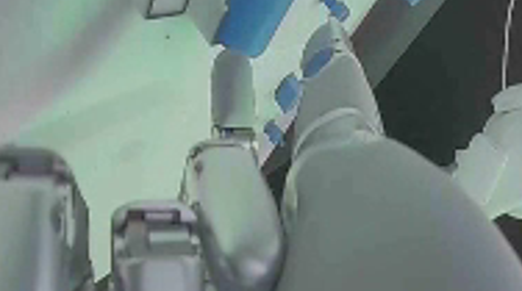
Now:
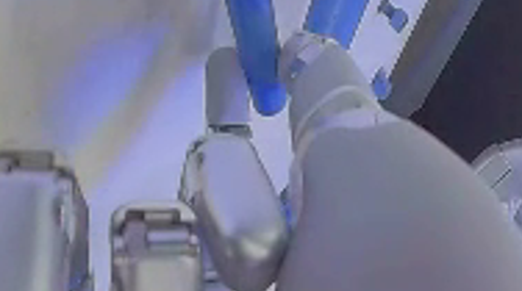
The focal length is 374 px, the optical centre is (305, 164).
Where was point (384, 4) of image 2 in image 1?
out of view
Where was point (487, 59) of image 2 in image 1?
[421, 83]
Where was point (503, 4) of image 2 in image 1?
[445, 32]
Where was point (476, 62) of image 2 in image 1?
[410, 83]
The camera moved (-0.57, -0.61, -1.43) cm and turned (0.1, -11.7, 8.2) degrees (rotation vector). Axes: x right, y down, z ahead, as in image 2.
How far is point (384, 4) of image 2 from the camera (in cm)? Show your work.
Same point in image 1: out of view, so can't triangulate
Depth by eye ≈ 23.9 cm
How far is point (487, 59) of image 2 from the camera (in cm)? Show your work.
Same point in image 1: (421, 83)
Lens distortion: too large to triangulate
Depth by eye ≈ 73.8 cm
